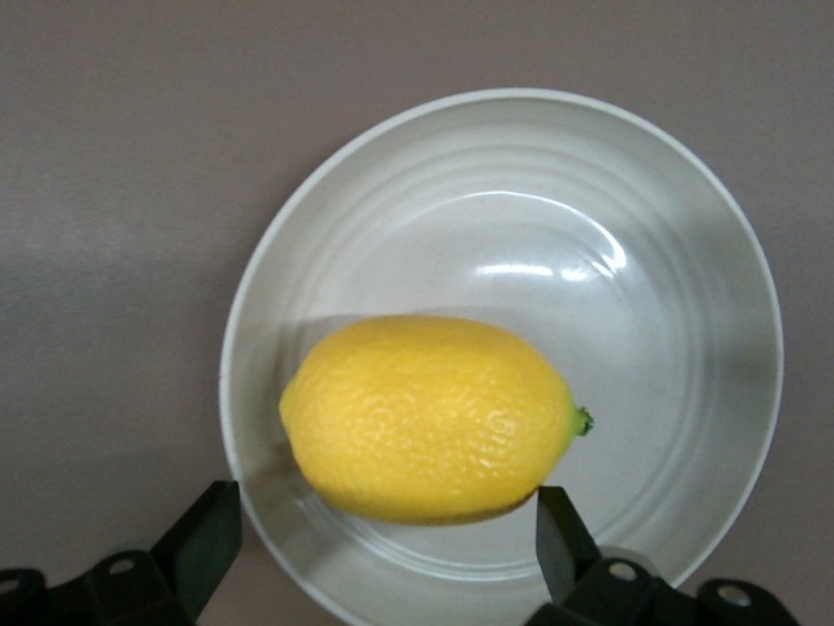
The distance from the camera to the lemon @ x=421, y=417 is five inches.
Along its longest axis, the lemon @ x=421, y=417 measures four inches.
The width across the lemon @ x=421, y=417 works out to two inches.
